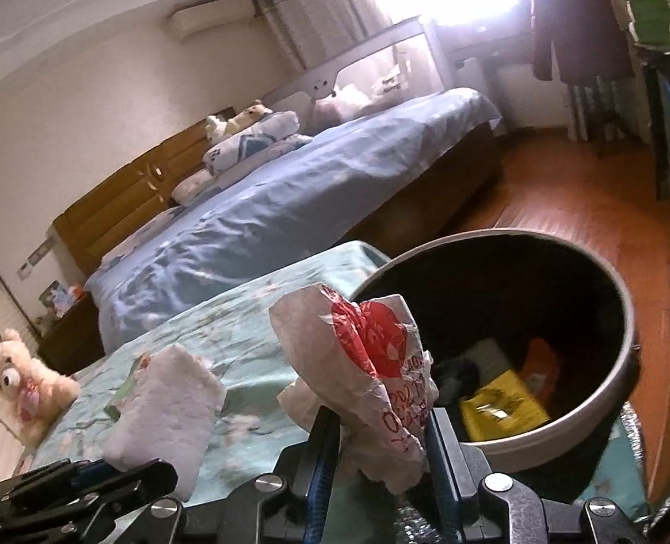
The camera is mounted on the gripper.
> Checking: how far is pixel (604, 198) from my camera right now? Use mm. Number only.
1160
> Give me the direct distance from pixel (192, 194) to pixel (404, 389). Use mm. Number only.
2694
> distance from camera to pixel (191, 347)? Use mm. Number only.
432
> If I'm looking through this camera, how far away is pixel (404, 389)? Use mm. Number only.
107
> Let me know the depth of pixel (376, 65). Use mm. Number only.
1921
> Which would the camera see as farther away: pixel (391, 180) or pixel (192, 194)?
pixel (192, 194)
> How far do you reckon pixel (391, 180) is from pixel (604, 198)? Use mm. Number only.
945
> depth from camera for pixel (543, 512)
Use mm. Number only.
53
